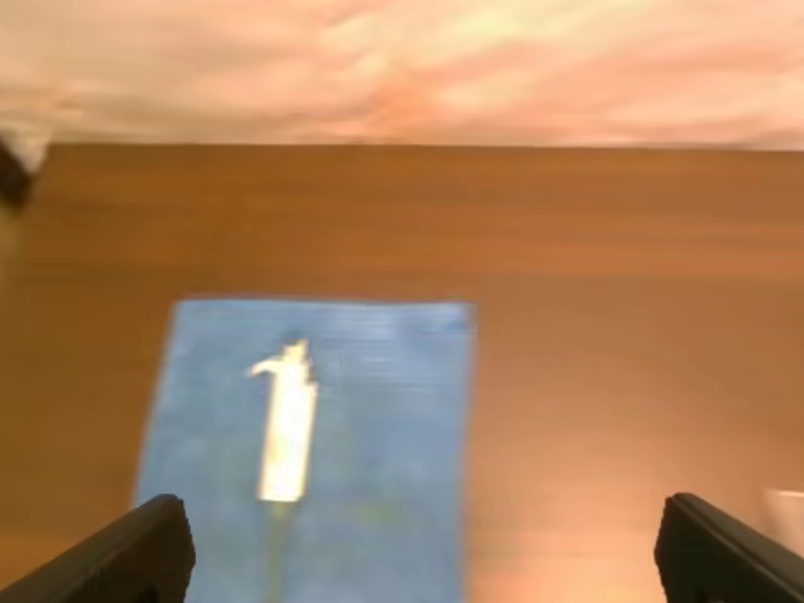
Check the distance from my fingertips to the pipette at x=284, y=424. Answer: 18 inches
Tell me which way, left or right, the TCP should go for the cloth at x=388, y=443. Answer: left
What is the projected distance from the fingertips to the cloth at x=388, y=443 along the approach direction? Answer: 13 inches
